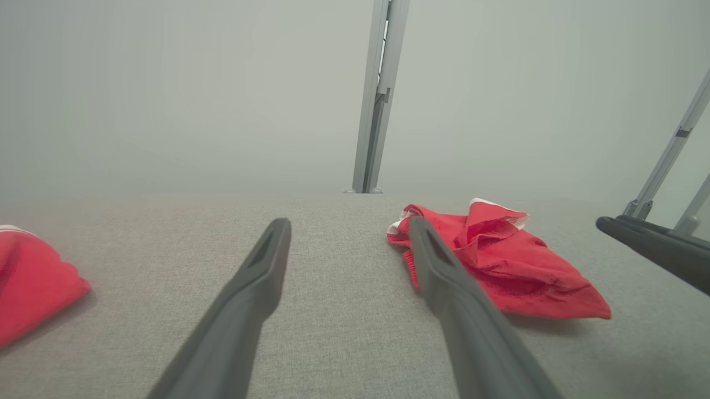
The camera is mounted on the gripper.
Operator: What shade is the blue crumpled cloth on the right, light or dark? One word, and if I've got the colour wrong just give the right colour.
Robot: Red
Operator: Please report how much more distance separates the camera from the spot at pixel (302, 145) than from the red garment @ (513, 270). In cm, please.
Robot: 45.3
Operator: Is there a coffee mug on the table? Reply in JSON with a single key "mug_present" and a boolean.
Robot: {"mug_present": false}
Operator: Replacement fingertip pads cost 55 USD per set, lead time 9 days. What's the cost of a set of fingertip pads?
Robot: 55 USD per set
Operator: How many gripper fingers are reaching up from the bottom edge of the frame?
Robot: There are two gripper fingers reaching up from the bottom edge.
